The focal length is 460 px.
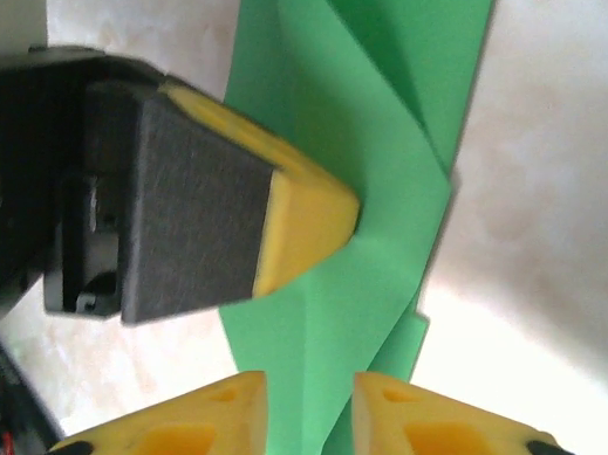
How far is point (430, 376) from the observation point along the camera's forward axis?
13.2 centimetres

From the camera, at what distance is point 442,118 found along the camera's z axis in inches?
4.81

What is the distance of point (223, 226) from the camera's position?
11.2 cm

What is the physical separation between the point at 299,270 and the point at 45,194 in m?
0.065

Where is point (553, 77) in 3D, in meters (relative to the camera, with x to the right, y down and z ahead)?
(0.058, -0.035, 0.104)

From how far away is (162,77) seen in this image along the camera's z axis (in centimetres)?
13.0

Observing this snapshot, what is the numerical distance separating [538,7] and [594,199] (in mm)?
46

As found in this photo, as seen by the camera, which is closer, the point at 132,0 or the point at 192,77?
the point at 192,77

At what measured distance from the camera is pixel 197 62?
190 millimetres

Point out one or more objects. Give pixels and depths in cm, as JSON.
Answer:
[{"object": "paper", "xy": [378, 89], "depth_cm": 13.2}]

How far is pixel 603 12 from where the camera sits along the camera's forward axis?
0.317ft

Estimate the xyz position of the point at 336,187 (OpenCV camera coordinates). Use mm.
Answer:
(9, -11, 131)

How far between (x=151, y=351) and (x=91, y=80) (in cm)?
15.7

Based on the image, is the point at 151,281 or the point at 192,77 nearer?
the point at 151,281

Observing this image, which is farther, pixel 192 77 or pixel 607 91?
pixel 192 77

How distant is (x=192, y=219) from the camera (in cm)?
11.0

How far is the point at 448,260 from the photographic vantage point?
0.411 ft

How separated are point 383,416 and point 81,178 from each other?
3.37 inches
